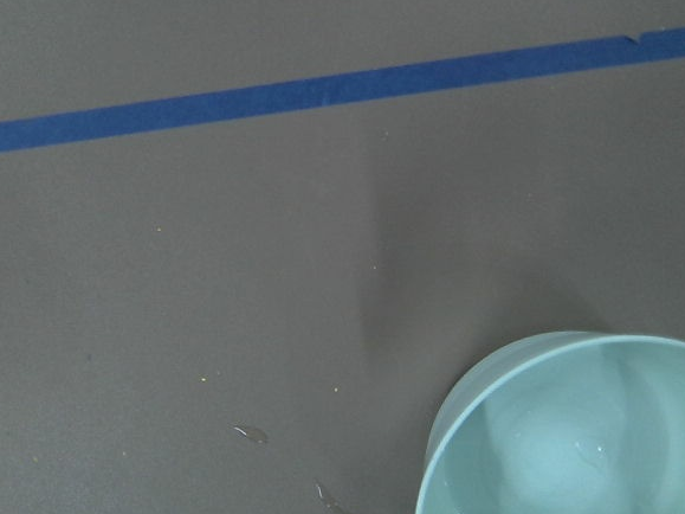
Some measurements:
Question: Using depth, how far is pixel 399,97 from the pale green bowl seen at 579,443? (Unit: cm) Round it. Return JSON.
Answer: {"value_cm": 14}

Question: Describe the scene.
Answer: A pale blue-green bowl sits in the lower right on a dark grey surface, partly cut off by the frame. A strip of blue tape runs across the upper part of the surface. A few small wet-looking drops and tiny specks are scattered near the bowl.

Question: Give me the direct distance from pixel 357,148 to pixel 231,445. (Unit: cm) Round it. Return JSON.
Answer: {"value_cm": 12}

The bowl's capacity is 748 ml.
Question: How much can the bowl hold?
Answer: 748 ml

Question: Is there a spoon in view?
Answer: No, there's no spoon.

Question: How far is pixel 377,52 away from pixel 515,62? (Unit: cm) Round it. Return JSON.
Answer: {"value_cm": 5}

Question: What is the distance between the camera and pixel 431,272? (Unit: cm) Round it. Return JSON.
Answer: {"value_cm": 20}

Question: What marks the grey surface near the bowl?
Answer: It has tiny pale specks and a couple of shiny, wet-looking drops.

